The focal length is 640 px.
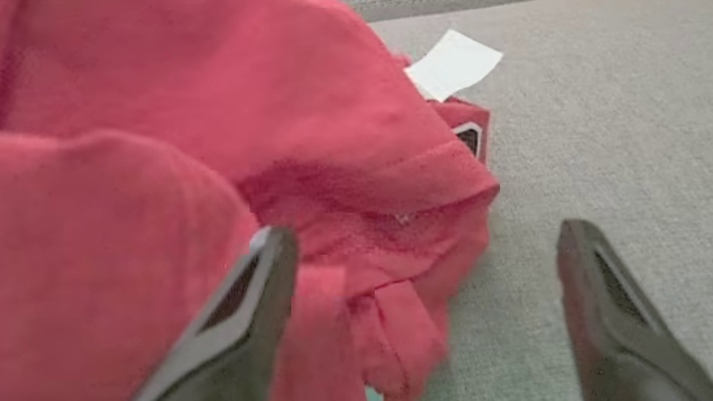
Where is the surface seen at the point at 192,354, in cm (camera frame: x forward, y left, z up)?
(8.3, 2.0, -1.9)

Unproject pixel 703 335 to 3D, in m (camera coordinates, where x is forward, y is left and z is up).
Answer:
(0.192, -0.108, -0.042)

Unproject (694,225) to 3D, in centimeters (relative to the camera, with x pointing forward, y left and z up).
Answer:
(22.8, -12.5, -0.9)

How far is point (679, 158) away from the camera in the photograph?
261 mm

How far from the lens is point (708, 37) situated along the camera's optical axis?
35.9 centimetres

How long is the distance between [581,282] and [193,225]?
0.076 m

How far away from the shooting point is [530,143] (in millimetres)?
280

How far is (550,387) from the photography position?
0.186m

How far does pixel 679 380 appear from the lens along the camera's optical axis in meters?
0.070

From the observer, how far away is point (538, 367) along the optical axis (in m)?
0.191

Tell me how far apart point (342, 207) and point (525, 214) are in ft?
0.296

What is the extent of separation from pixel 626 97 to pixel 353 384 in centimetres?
22.9

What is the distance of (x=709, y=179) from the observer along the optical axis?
0.814 feet

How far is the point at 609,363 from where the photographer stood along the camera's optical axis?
76mm

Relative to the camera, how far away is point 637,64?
334 mm
